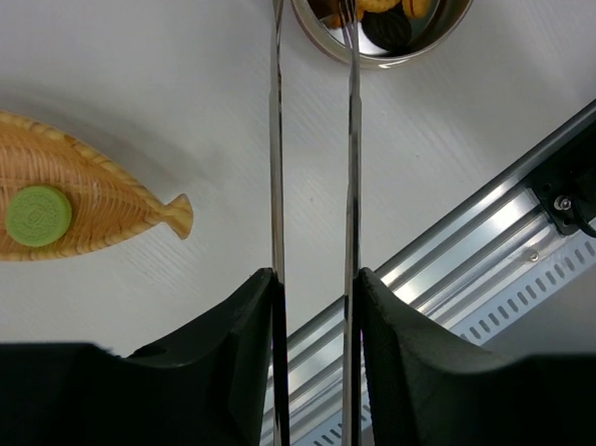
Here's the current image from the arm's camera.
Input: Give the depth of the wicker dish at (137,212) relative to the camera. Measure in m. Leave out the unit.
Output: 0.278
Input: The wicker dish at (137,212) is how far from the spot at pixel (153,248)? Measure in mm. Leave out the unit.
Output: 54
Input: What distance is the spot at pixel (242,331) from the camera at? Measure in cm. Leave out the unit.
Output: 9.0
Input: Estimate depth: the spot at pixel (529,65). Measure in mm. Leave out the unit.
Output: 294
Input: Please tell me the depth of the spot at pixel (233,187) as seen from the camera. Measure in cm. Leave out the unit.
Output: 31.2
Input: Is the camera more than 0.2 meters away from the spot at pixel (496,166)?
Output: yes
